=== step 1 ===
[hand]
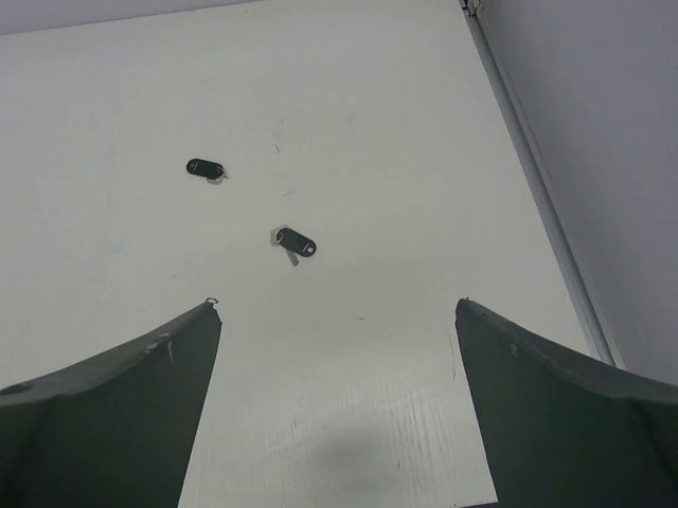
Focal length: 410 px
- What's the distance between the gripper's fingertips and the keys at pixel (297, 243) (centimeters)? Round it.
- Around 32 cm to the keys at pixel (297, 243).
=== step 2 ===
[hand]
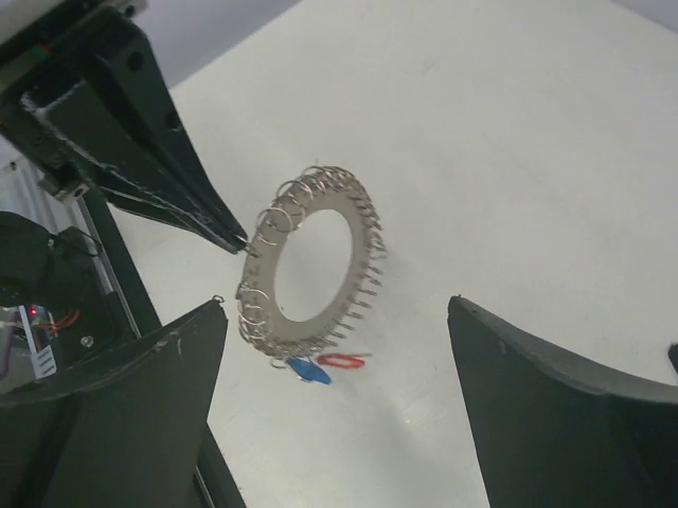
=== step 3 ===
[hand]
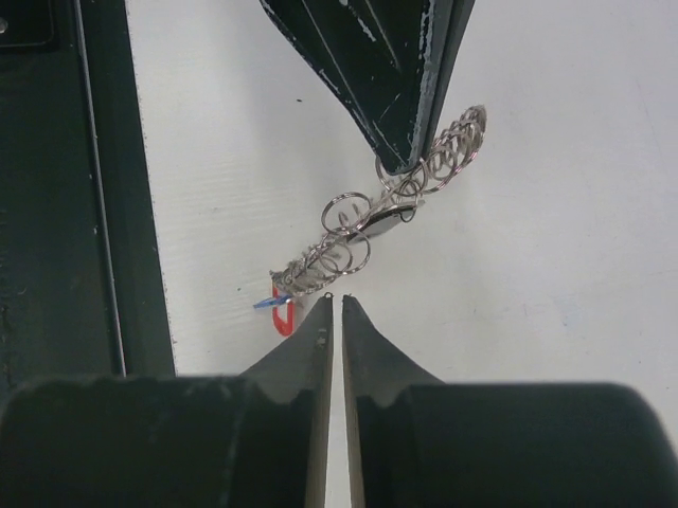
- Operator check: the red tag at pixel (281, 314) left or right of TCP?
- The red tag at pixel (281, 314)? left.
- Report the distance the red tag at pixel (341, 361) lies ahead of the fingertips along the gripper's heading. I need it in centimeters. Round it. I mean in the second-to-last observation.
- Roughly 11 cm ahead of the tips.
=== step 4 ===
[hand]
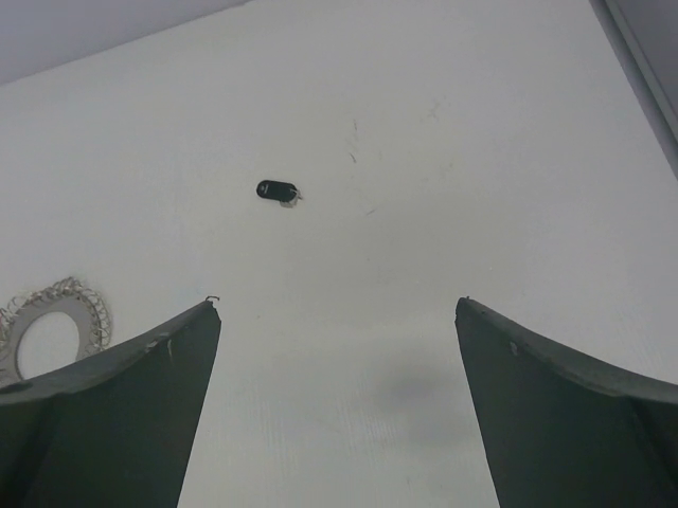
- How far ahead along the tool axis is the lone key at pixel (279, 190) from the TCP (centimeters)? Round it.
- 27 cm more.
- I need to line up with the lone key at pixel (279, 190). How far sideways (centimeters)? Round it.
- Just about 7 cm to the left.
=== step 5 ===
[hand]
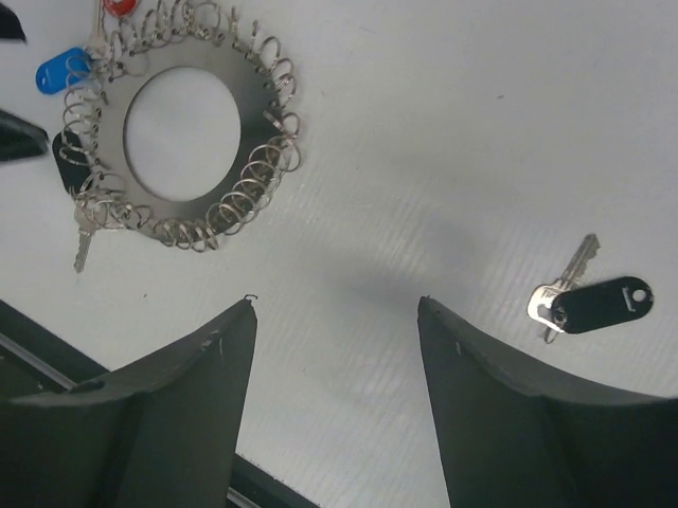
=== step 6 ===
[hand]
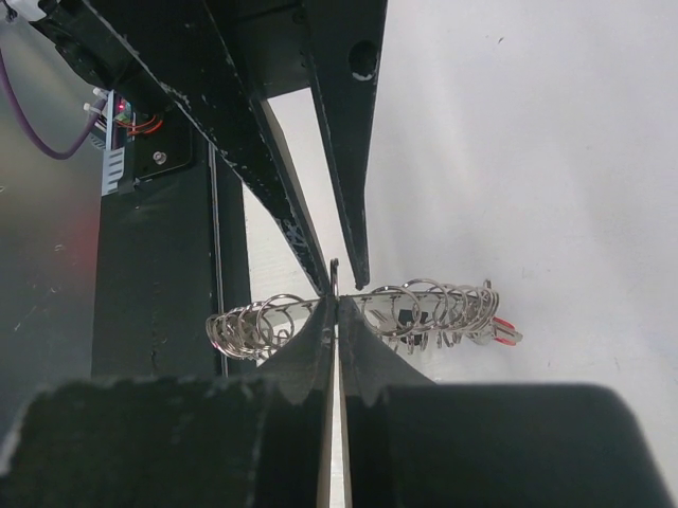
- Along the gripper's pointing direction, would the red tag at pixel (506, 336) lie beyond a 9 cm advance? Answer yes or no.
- no
